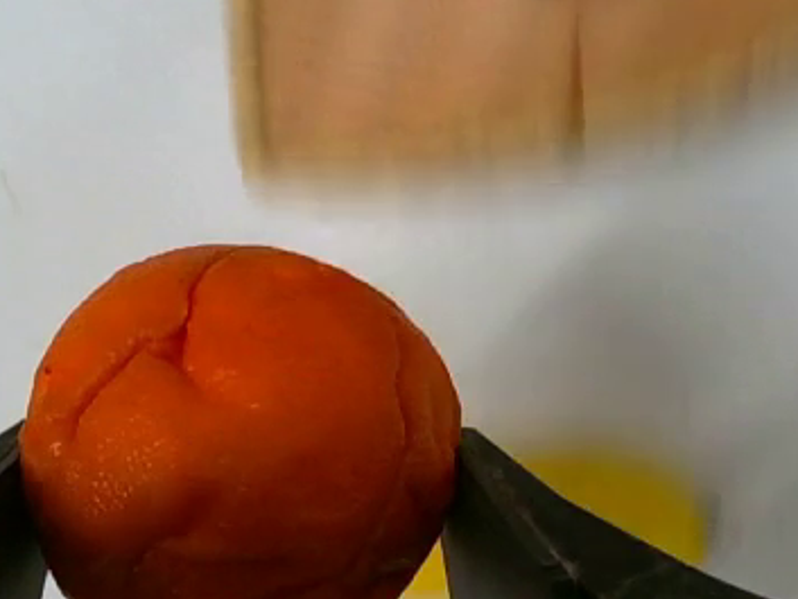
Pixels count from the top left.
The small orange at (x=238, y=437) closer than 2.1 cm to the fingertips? Nope.
